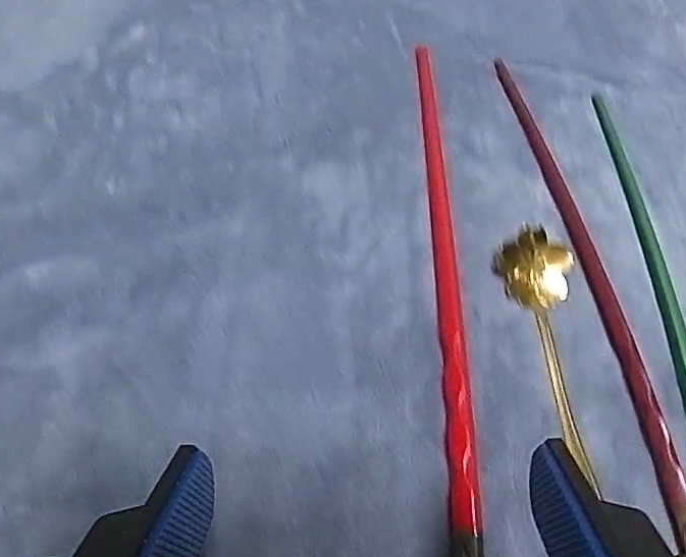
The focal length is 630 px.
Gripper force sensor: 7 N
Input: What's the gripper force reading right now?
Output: 7 N
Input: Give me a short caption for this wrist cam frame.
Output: Utensils between and beside gripper fingers
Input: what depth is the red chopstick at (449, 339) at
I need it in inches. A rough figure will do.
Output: roughly 8 inches
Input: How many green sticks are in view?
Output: There is one green stick.
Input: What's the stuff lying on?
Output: A soft-looking blue-grey cloth
